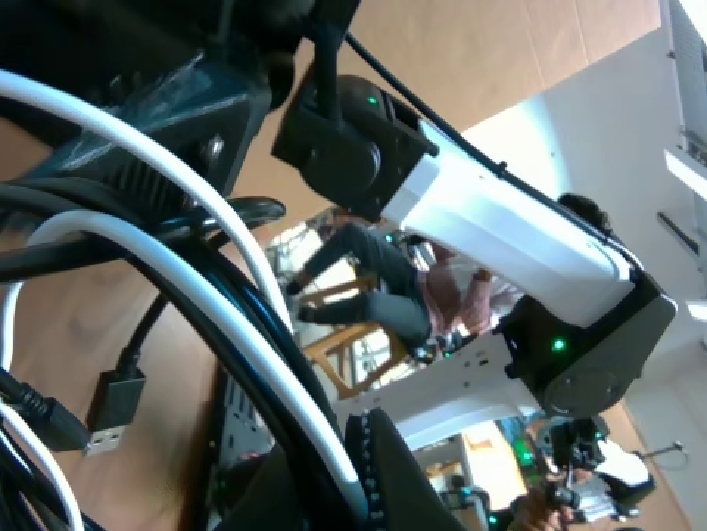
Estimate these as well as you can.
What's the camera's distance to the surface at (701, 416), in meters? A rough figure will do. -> Roughly 4.31 m
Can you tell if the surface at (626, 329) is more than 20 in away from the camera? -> No
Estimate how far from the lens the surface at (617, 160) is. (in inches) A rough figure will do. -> Roughly 154 in
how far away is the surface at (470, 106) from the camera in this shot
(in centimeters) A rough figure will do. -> Roughly 86 cm
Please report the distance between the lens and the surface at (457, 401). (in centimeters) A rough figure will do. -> Roughly 39 cm
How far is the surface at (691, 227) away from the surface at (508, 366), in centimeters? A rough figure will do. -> Roughly 480 cm
